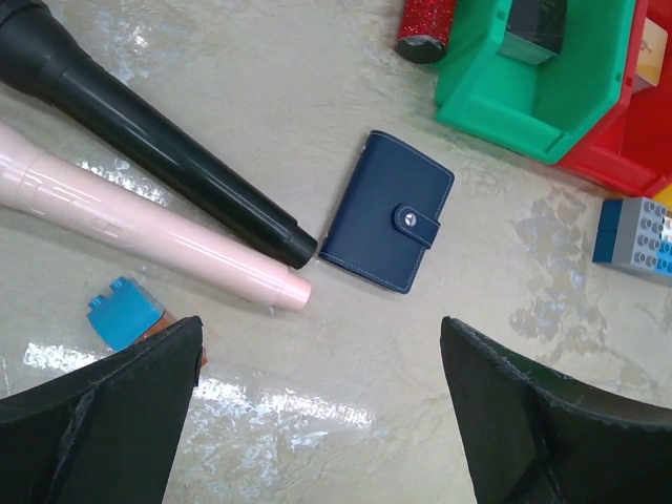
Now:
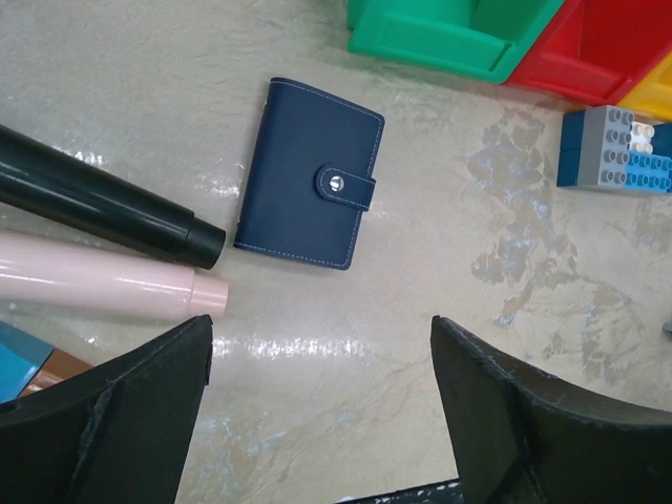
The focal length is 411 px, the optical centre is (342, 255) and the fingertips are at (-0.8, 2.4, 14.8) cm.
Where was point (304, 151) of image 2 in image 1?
[389, 189]
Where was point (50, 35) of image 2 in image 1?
[222, 75]
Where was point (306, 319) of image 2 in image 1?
[363, 333]
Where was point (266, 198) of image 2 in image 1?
[352, 221]
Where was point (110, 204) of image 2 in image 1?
[237, 198]
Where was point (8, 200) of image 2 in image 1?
[160, 174]
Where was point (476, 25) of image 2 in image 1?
[537, 115]
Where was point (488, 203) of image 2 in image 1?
[530, 264]
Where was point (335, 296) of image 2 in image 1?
[390, 318]
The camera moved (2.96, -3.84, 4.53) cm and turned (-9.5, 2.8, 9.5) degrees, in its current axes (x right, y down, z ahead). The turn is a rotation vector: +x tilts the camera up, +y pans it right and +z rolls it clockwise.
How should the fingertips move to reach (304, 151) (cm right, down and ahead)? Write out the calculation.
Match in image 1: (389, 189)
Lens distortion: small
Corrected for the turn = (389, 189) rotated by (9.5, -2.8, -9.5) degrees = (353, 112)
Parallax in x = 353 - 304 = 49 px
Pixels from centre = 353 - 342 = 11 px
Depth = (focal length × move right - pixels from centre × move ahead) / parallax = (411 × 2.96 - 11 × 4.53) / 49 = (1216.56 - 49.83) / 49 = 1166.73 / 49 = 23.8 cm
Right of the camera = (x - centre x) × depth / focal length = (304 - 342) × 23.8 / 411 = -2.2 cm
Down from the camera = (y - centre y) × depth / focal length = (151 - 255) × 23.8 / 411 = -6.0 cm
Offset = (right, down, depth) - fingertips = (-2.2, -6.0, 23.8) - (-0.8, 2.4, 14.8) = (-1.4, -8.4, 9.0) cm
Would the fingertips close on that exact spot? no
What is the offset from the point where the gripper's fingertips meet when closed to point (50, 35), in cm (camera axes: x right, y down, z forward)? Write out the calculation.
Match in image 1: (222, 75)
Lens distortion: small
Corrected for the turn = (222, 75) rotated by (9.5, -2.8, -9.5) degrees = (151, 10)
Parallax in x = 151 - 50 = 101 px
Pixels from centre = 151 - 342 = -191 px
Depth = (focal length × move right - pixels from centre × move ahead) / parallax = (411 × 2.96 - (-191) × 4.53) / 101 = (1216.56 - (-865.23)) / 101 = 2081.79 / 101 = 20.6 cm
Right of the camera ≈ -14.8 cm
Down from the camera ≈ -11.2 cm
Offset = (right, down, depth) - fingertips = (-14.8, -11.2, 20.6) - (-0.8, 2.4, 14.8) = (-14.0, -13.6, 5.8) cm
Would the fingertips close on that exact spot? no
